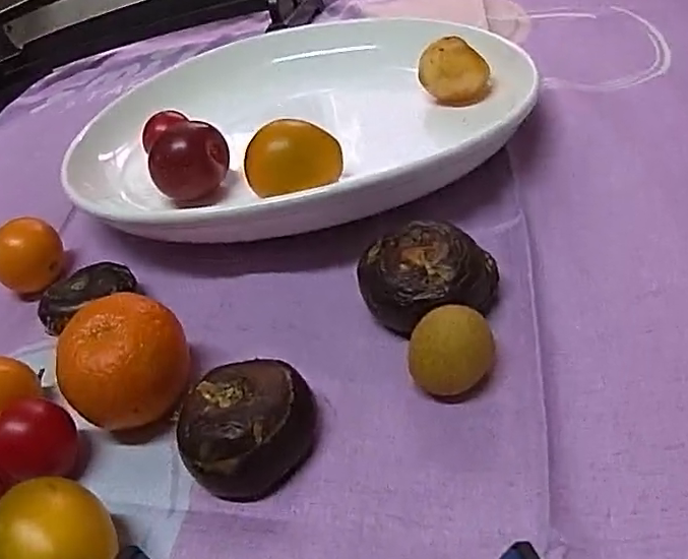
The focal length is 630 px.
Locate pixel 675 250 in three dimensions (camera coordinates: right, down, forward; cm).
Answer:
(12.3, -1.5, 21.1)

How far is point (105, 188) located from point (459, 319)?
219mm

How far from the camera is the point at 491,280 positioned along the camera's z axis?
20.6 centimetres

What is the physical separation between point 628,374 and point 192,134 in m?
0.211

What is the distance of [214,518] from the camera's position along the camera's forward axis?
164mm

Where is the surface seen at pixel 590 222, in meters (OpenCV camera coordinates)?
(0.096, -0.025, 0.233)

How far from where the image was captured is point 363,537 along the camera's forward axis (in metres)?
0.151

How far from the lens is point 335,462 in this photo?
17.2 cm

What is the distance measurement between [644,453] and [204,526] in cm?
12.5

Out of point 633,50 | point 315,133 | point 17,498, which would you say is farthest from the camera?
point 633,50

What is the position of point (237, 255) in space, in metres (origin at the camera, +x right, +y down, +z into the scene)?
(-0.045, -0.011, 0.266)

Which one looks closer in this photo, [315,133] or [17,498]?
[17,498]

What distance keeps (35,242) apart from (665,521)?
27.5 cm

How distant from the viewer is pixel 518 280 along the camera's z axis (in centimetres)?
21.7

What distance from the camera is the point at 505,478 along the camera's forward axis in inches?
6.19

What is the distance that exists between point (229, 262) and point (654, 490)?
0.187 metres

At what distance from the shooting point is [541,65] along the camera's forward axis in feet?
1.158

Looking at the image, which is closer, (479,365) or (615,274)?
(479,365)

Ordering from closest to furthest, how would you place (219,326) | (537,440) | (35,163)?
(537,440), (219,326), (35,163)

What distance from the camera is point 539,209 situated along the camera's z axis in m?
0.247

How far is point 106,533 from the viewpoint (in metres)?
0.143

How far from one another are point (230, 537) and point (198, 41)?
20.09 inches

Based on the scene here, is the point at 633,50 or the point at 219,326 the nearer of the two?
the point at 219,326
